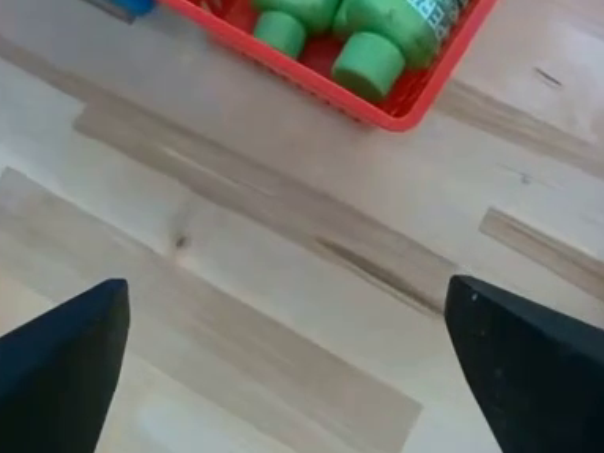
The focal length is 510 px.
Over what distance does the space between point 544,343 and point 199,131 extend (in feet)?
0.600

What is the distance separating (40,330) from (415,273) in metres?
0.172

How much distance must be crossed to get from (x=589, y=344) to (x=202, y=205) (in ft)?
0.576

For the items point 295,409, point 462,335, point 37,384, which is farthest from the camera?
point 295,409

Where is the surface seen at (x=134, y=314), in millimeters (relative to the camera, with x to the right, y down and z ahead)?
(-75, 39, 223)

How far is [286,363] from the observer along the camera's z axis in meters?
0.220

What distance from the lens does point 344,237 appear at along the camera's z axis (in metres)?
0.226

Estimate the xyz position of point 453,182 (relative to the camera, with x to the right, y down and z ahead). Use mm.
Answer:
(65, -19, 228)

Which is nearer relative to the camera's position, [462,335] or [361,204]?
[462,335]

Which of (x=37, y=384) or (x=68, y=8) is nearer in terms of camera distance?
(x=37, y=384)

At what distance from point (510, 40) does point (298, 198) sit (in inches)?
4.60

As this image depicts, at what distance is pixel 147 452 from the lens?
217mm

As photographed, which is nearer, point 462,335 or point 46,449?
point 46,449

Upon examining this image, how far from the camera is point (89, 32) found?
0.237 m

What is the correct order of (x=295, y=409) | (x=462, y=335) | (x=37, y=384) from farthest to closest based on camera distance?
(x=295, y=409)
(x=462, y=335)
(x=37, y=384)

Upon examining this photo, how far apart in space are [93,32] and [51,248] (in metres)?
0.106

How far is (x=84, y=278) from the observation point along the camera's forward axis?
22.5 centimetres

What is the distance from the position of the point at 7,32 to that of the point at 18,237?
4.04 inches

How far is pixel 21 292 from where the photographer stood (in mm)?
224

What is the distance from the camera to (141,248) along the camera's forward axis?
0.226 metres

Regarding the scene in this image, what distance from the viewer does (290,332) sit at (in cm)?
22.2

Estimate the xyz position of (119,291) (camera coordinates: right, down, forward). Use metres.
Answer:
(-0.036, 0.013, 0.097)

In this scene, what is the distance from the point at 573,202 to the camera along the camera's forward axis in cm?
22.7
